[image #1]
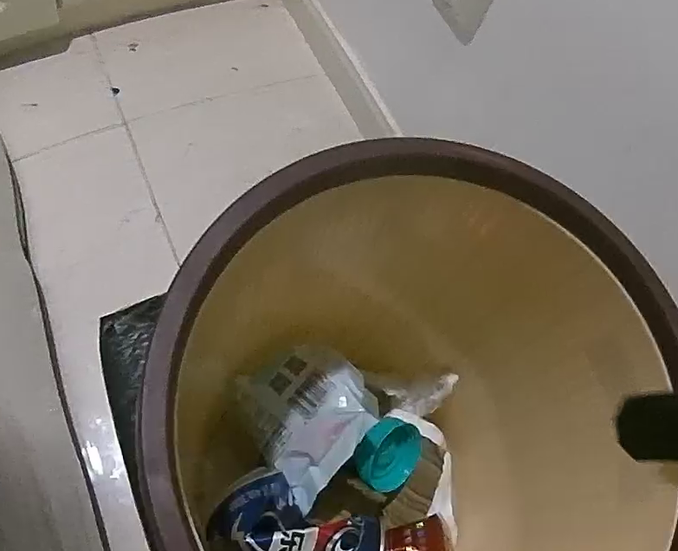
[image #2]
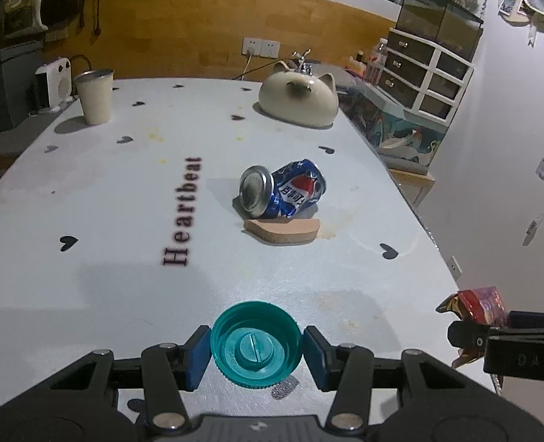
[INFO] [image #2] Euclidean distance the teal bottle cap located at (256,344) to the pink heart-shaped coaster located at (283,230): 0.209 m.
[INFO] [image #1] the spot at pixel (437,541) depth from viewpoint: 0.388 m.
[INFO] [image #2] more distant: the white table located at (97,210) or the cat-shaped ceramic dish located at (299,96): The cat-shaped ceramic dish.
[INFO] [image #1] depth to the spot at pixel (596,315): 0.303 m.
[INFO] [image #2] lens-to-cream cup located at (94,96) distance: 0.472 m.
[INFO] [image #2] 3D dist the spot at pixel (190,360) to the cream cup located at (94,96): 0.568 m.
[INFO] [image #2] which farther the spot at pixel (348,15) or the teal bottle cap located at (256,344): The spot at pixel (348,15).
